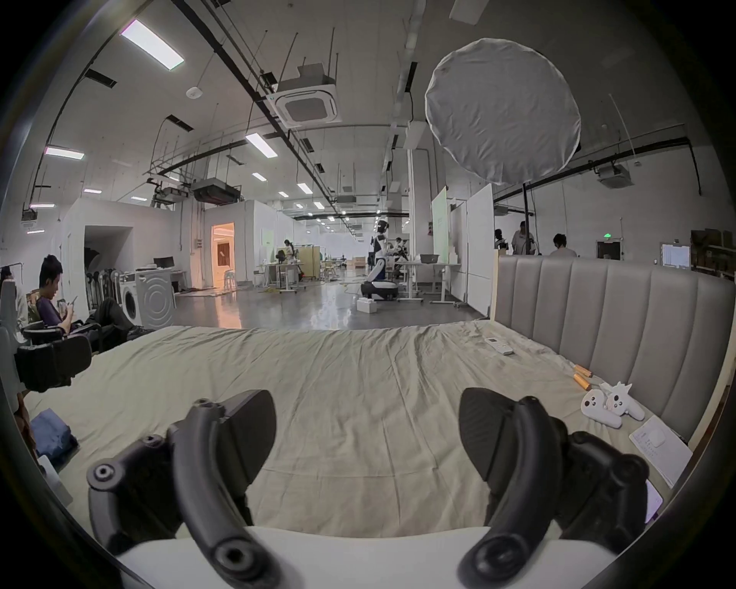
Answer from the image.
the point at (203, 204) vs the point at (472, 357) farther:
the point at (203, 204)
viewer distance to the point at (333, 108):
2.56 metres
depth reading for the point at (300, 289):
5.73 metres
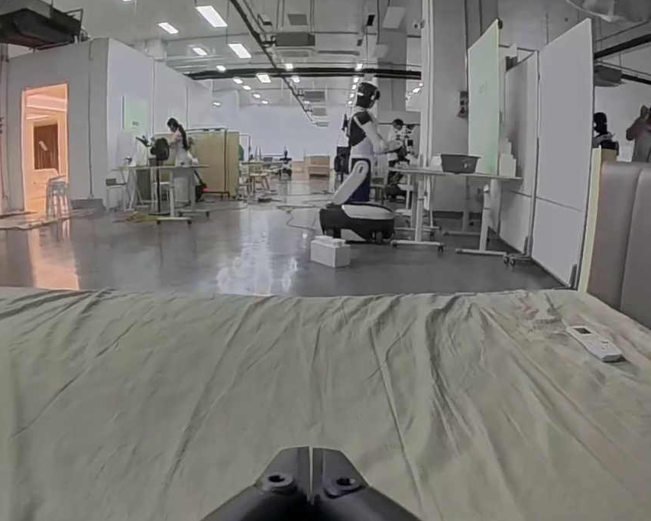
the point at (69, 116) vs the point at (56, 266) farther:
the point at (69, 116)
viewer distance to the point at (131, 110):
6.87 metres
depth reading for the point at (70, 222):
5.50 metres
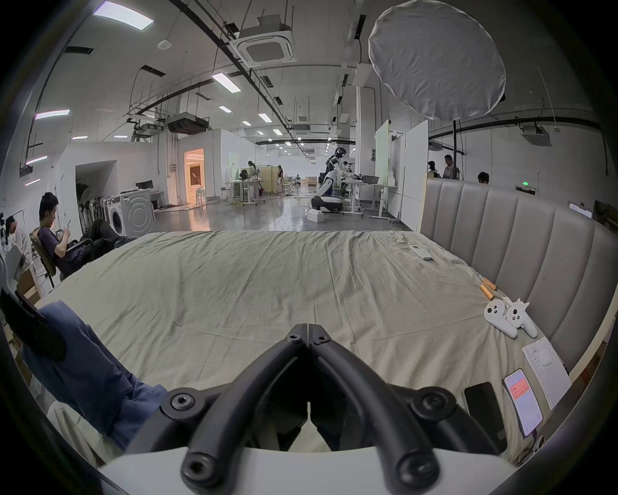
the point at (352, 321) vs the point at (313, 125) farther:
the point at (313, 125)
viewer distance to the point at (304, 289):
0.50 metres
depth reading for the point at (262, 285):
0.51 metres
